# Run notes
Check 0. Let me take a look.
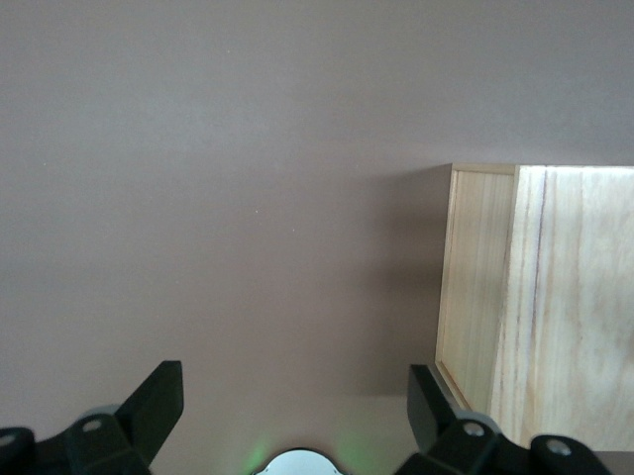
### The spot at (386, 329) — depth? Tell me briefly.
Approximately 66.2 cm.

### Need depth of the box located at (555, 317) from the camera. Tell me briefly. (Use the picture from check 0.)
43.3 cm or so.

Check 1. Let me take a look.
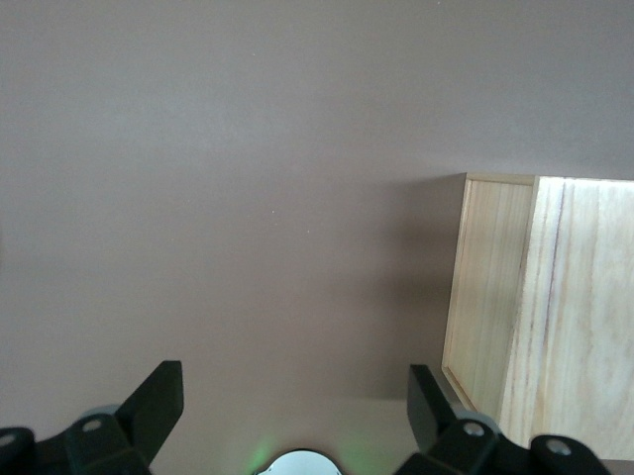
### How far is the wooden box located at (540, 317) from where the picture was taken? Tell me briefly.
Looks like 44.2 cm.

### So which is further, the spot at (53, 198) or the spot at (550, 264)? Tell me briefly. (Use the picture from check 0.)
the spot at (53, 198)

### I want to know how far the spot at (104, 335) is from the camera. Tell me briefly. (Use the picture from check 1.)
Roughly 67.0 cm from the viewpoint.

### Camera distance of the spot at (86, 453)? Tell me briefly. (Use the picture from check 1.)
Around 9.5 cm.

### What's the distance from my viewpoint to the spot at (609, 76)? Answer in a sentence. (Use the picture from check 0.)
The camera is 58.3 cm from the spot at (609, 76).

